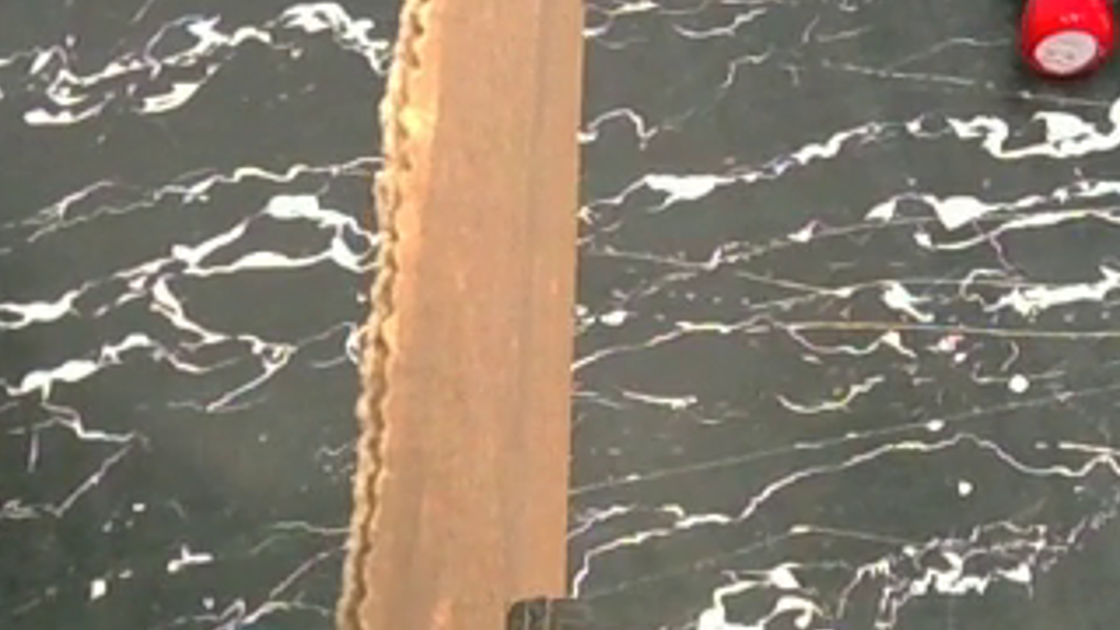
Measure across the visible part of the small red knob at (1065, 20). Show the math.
Physical size: about 3.4 cm
Edges: (1024, 29), (1110, 12)
Size in the image = sqrt((1110 - 1024)^2 + (29 - 12)^2) = 88 px
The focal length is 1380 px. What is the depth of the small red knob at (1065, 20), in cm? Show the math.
Depth = focal length * physical size / size in the image = 1380 * 3.4 / 88 = 53.3 cm
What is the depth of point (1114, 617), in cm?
46.7
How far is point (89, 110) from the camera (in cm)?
60.9
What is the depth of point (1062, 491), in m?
0.489
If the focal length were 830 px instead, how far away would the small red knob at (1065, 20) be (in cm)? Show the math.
Depth = focal length * physical size / size in the image = 830 * 3.4 / 88 = 32.1 cm
